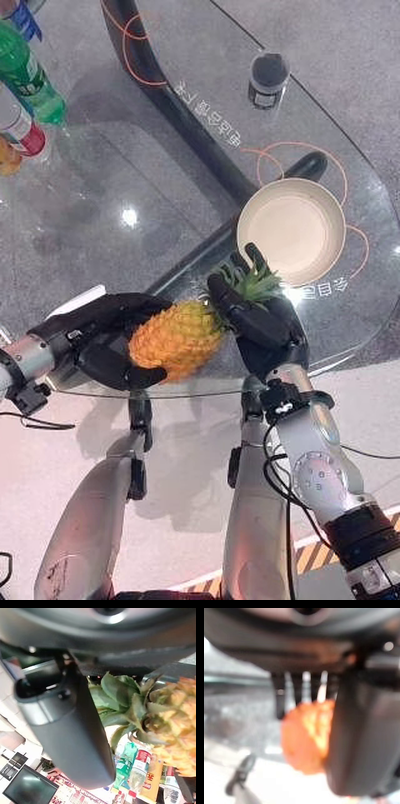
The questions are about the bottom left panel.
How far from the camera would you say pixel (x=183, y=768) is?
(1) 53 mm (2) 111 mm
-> (2) 111 mm
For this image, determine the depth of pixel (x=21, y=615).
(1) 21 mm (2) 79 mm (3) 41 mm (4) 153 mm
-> (3) 41 mm
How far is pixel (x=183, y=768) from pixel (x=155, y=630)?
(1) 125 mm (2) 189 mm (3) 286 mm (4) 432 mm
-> (1) 125 mm
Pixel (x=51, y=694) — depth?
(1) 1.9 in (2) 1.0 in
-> (1) 1.9 in
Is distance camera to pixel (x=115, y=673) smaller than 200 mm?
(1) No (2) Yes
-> (2) Yes
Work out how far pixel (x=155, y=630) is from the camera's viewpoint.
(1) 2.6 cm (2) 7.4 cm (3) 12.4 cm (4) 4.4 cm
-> (4) 4.4 cm
